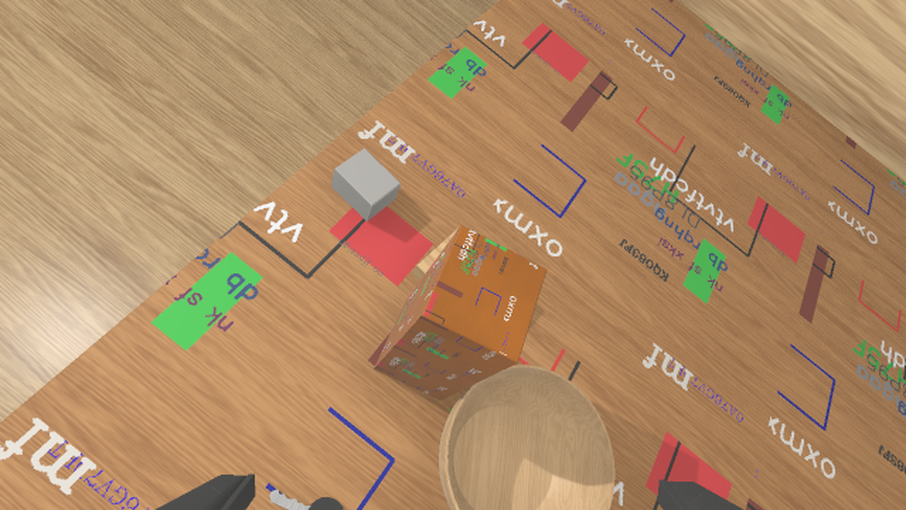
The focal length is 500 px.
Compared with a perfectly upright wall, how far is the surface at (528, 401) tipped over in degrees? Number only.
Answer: 39
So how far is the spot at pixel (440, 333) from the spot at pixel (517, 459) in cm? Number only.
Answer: 19
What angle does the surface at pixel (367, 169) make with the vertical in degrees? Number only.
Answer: 90
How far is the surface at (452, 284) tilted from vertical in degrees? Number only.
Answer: 90
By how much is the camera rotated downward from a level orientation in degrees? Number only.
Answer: 60
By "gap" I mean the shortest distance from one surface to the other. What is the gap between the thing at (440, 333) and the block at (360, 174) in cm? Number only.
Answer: 8
